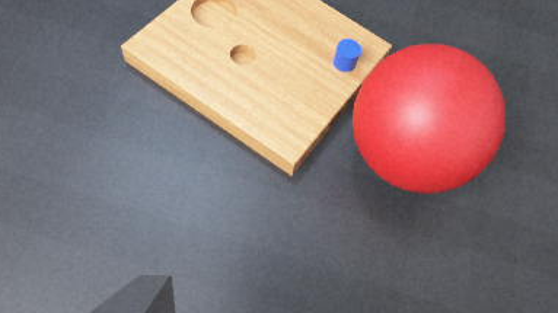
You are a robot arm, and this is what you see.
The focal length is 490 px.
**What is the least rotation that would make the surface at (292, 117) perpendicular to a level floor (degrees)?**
90

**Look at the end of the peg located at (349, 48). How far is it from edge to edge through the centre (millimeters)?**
11

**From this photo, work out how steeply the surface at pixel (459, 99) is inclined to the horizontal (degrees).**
19

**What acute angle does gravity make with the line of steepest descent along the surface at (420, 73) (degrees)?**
67

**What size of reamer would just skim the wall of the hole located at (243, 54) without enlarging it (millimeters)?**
11

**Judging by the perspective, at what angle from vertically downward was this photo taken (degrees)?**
28

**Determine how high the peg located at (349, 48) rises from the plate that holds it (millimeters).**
10

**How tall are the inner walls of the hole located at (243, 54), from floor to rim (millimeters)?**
6

